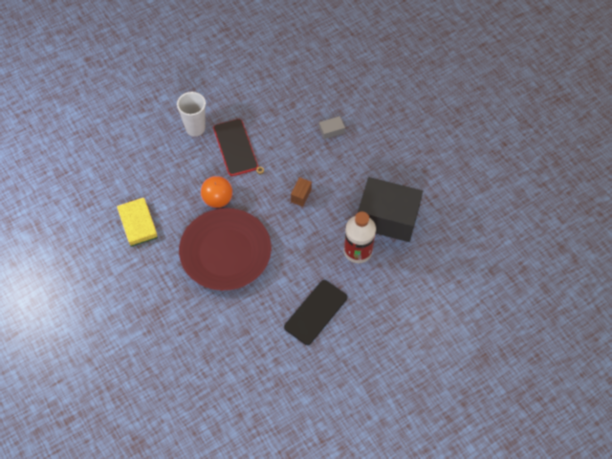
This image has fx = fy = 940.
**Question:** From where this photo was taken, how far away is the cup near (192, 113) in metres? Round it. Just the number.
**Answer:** 2.3

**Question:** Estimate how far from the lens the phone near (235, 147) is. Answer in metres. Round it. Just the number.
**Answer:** 2.2

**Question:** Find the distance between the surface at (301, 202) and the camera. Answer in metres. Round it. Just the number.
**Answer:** 2.2

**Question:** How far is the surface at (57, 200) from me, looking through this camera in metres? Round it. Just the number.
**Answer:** 2.2

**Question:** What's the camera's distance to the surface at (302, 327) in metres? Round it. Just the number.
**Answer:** 2.0

